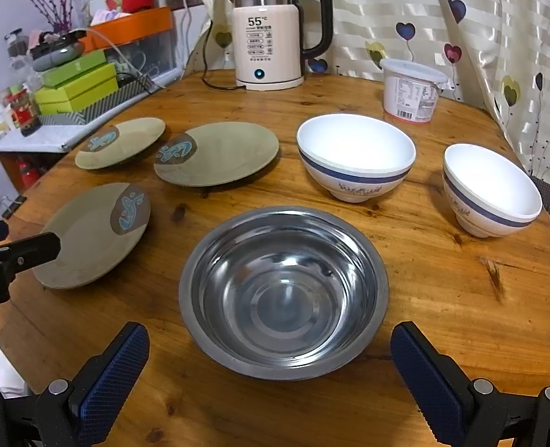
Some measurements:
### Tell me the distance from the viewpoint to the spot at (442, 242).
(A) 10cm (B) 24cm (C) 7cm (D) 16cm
(B) 24cm

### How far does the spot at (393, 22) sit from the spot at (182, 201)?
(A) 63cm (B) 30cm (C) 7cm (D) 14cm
(A) 63cm

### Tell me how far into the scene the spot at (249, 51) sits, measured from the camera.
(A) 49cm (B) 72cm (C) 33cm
(A) 49cm

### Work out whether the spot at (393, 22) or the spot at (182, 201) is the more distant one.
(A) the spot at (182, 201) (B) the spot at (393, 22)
(B) the spot at (393, 22)

